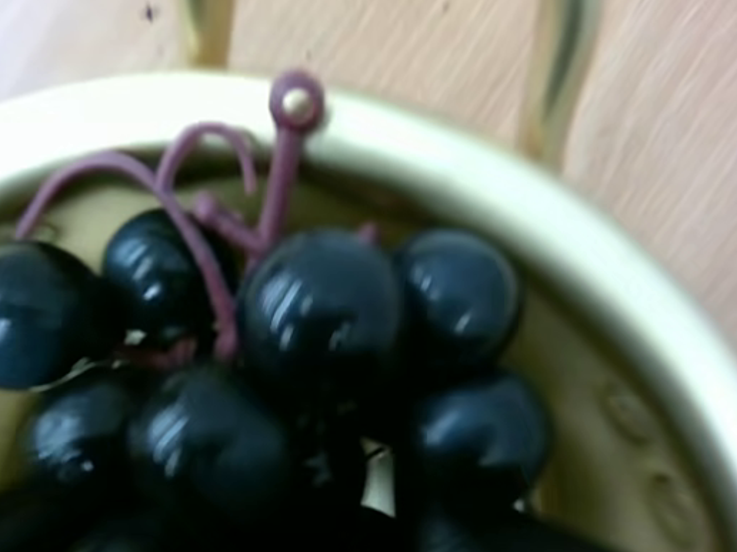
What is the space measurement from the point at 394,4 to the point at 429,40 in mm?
13

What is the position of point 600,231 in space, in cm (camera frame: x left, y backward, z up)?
(-2.8, -6.8, 0.5)

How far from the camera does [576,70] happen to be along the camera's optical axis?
0.14 meters

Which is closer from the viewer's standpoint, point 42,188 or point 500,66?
point 42,188

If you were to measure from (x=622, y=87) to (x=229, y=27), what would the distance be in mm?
104

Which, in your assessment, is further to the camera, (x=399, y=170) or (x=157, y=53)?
(x=157, y=53)

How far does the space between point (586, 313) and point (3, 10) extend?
0.17 m

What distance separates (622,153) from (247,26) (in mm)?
103

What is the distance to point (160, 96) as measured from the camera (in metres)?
0.07

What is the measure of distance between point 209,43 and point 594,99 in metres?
0.10

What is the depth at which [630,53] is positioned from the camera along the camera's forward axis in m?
0.14

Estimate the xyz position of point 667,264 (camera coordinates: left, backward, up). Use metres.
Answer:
(-0.074, -0.140, 0.003)

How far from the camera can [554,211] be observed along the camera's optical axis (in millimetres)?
68

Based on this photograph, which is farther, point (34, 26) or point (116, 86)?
point (34, 26)

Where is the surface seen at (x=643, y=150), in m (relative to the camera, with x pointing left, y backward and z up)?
(-0.069, -0.142, 0.032)

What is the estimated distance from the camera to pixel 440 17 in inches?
5.77

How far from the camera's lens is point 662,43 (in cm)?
14.5

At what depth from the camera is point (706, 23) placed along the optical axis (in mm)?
145

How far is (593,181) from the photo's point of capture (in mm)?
142

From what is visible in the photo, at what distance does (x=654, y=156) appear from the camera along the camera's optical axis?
142 mm

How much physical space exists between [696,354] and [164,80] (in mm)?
74
